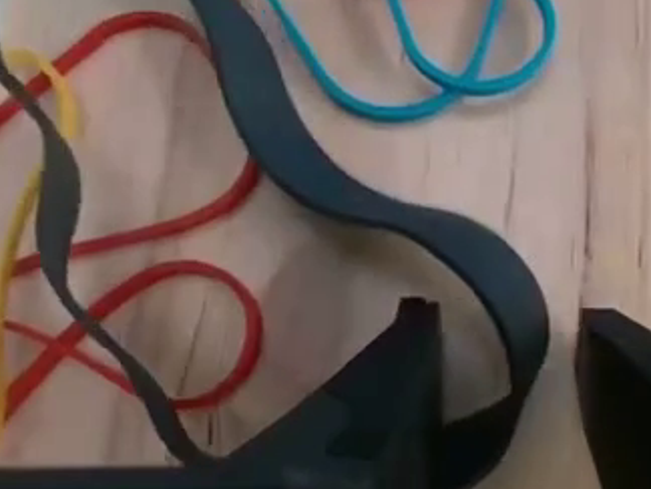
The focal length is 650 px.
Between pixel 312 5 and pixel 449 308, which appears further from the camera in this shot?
pixel 312 5

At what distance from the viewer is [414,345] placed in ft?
0.28

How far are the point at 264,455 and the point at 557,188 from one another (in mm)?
74

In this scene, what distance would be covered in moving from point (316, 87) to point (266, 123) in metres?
0.01

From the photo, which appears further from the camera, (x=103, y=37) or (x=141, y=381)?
(x=103, y=37)

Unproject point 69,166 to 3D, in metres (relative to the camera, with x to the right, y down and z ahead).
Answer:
(-0.046, -0.015, 0.131)

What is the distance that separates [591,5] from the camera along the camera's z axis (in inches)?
4.75

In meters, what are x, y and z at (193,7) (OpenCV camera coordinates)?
(-0.026, -0.047, 0.135)

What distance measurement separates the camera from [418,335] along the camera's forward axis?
90 millimetres

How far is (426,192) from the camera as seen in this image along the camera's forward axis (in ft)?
0.38

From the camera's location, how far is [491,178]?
114 millimetres

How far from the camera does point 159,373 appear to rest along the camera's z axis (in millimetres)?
117

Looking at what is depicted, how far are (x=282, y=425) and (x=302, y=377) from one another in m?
0.04

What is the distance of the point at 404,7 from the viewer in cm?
12.9

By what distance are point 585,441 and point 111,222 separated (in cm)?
9.1

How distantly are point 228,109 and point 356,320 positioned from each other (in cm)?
4.7

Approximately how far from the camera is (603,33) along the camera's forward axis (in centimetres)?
11.8

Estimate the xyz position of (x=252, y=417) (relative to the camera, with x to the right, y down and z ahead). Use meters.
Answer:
(-0.011, 0.028, 0.111)

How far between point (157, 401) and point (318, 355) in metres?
0.03

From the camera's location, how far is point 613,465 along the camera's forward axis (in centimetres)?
8.2

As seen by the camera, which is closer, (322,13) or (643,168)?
(643,168)
